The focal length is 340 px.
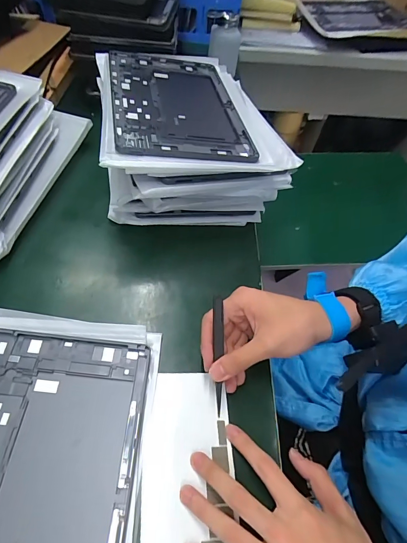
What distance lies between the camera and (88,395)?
1.012 ft

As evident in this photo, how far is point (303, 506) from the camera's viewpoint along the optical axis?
0.27m

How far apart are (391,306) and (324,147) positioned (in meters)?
0.86

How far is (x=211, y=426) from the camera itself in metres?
0.32

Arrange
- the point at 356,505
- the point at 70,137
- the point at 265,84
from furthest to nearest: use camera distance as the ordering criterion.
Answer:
the point at 265,84
the point at 70,137
the point at 356,505

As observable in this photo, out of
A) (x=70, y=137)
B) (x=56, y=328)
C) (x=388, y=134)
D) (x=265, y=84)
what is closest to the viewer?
(x=56, y=328)

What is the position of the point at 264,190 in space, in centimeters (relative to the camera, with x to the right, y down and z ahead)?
(7.3, -10.0, 41.6)

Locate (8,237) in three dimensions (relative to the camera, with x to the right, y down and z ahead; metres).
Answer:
(-0.231, -0.040, 0.379)

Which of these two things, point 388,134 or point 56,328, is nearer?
point 56,328

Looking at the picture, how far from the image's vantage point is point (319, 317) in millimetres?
326

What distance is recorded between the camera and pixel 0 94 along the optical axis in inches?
16.11

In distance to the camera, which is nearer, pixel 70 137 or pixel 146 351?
pixel 146 351

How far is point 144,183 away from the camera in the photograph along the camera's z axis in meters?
0.38

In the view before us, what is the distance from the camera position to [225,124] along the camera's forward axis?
43.8 centimetres

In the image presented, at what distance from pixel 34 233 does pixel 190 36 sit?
2.070 ft

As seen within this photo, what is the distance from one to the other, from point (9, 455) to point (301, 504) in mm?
238

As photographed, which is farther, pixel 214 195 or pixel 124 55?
pixel 124 55

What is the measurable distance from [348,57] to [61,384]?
923 mm

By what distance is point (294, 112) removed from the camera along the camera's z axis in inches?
40.96

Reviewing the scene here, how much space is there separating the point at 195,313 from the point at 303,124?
3.311 feet

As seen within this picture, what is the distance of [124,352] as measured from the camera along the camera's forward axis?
33.3cm

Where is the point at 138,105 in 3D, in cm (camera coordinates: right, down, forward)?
(-8.5, -21.4, 42.1)

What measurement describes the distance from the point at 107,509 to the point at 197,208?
0.32m
